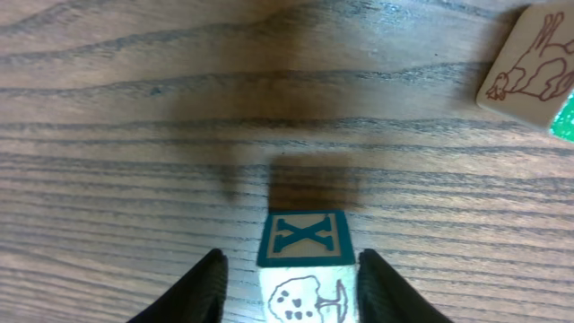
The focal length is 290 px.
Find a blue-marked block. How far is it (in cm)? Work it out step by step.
Position in the image: (306, 241)
Edges: (262, 240), (350, 237)
Span in the image = √((350 − 262)² + (240 − 237)²) = 88 px
Real span ≈ 2.9 cm
Distance = focal length × real span / span in the image = 290 × 2.9 / 88 = 9.6 cm
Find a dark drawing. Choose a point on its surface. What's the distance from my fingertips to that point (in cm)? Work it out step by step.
Where the fingertips would meet: pixel (285, 265), depth ≈ 9.5 cm
Dark drawing: pixel (300, 288), depth ≈ 8.6 cm
Ahead = object depth − fingertip depth = 8.6 − 9.5 = -0.9 cm
Right of the fingertips ≈ 0.4 cm
Down from the fingertips ≈ 0.4 cm
Straight-line distance = √(ahead² + right² + down²) = √((-0.9)² + 0.4² + 0.4²) = 1.1 cm
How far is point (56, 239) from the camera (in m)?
0.123
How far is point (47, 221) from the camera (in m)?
0.120
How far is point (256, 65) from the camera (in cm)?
9.1
